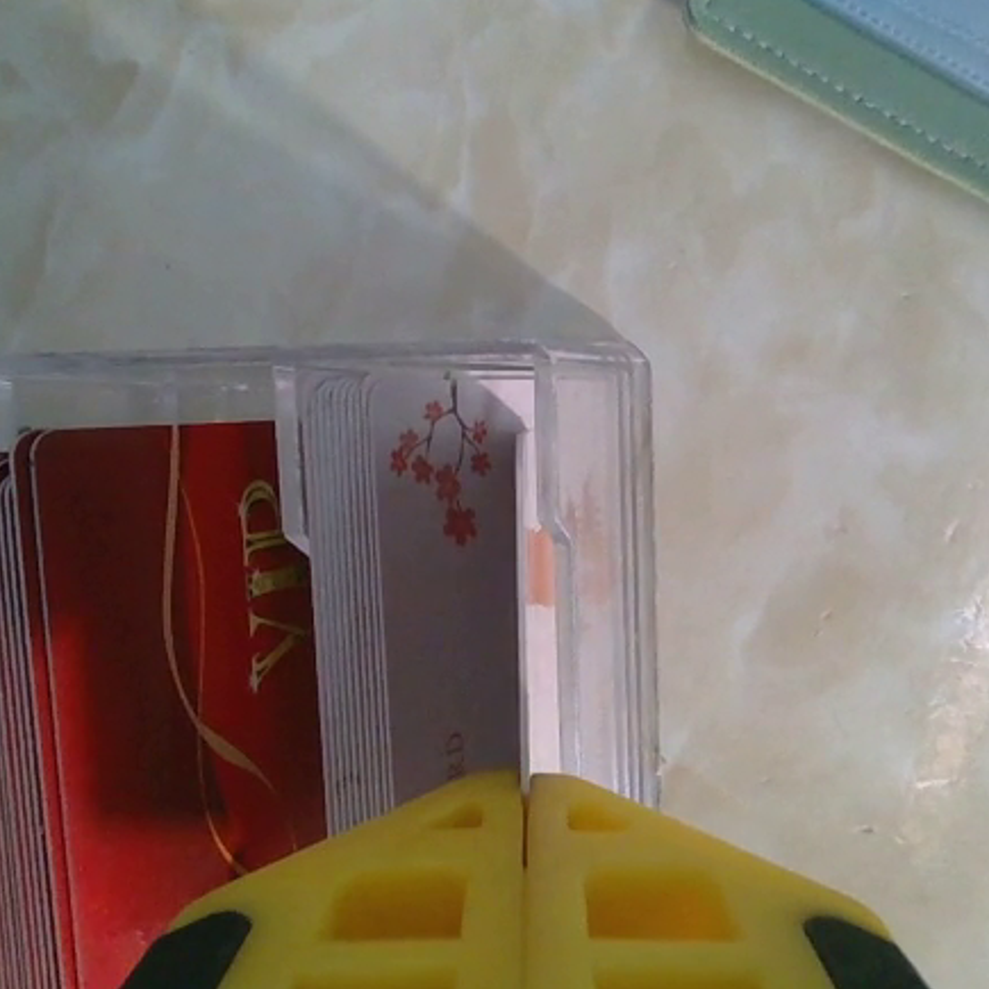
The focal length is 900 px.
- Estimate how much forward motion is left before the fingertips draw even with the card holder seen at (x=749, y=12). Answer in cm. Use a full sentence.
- In the pointing direction, the distance still to close between the jaws and the card holder seen at (x=749, y=12) is 9.9 cm.
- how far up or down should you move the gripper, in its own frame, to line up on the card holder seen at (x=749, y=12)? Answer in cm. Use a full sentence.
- The gripper's vertical error to the card holder seen at (x=749, y=12), expressed in its own frame, is 7.9 cm up.
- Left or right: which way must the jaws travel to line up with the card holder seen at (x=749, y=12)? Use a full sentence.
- To line up with the card holder seen at (x=749, y=12), the gripper must shift right.
